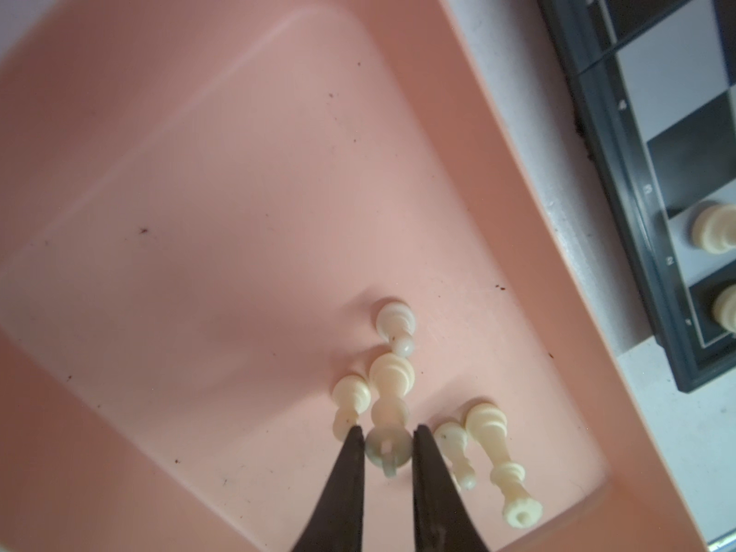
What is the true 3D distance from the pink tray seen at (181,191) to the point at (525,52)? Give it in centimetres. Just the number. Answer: 12.6
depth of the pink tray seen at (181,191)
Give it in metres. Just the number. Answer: 0.111
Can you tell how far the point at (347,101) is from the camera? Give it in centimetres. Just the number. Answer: 10.3
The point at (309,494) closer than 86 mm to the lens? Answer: No.
